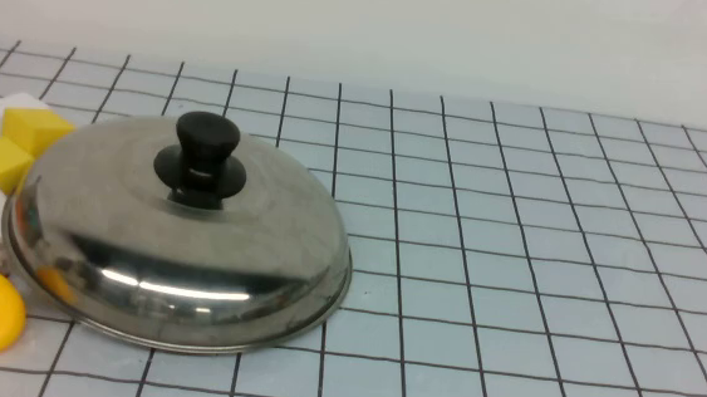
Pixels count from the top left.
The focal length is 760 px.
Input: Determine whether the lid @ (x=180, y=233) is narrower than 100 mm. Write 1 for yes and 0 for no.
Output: 0
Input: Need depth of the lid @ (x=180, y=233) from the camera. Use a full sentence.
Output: From the lens, the lid @ (x=180, y=233) is about 0.432 m away.
